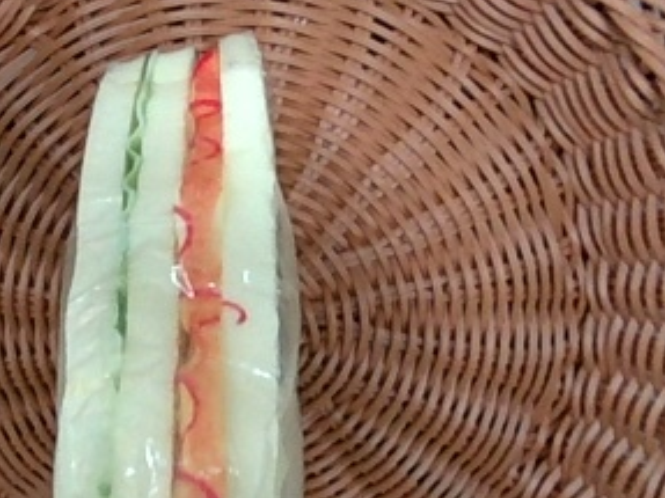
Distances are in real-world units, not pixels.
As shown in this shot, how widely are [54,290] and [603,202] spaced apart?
0.170 metres

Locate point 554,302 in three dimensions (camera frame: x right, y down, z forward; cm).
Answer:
(6.8, 1.7, 29.0)

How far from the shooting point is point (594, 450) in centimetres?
28.6

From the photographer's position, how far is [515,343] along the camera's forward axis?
11.44 inches

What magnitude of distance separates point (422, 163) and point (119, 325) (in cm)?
11.4

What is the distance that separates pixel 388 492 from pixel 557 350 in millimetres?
71

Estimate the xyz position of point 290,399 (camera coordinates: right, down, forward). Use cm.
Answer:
(-1.0, 3.4, 20.5)

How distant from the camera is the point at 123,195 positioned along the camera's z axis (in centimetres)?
22.4

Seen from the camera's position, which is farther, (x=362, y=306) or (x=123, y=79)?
(x=362, y=306)

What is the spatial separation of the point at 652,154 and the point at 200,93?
12.3 cm

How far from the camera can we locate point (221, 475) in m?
0.184

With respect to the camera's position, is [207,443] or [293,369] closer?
[207,443]

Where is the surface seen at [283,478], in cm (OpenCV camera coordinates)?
(-1.1, 5.2, 20.2)

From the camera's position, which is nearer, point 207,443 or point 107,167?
point 207,443

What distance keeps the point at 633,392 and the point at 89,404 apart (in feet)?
0.545

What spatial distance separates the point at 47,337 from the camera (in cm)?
28.4

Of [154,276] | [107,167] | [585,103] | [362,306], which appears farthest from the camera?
[362,306]

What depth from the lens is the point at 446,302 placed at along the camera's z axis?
28.5cm

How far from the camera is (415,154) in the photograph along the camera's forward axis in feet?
0.906

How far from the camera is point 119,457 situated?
18.5 centimetres

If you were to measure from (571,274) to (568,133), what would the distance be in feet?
0.148

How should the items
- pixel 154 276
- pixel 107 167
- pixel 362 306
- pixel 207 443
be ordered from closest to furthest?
pixel 207 443, pixel 154 276, pixel 107 167, pixel 362 306

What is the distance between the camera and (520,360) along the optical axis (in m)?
0.291
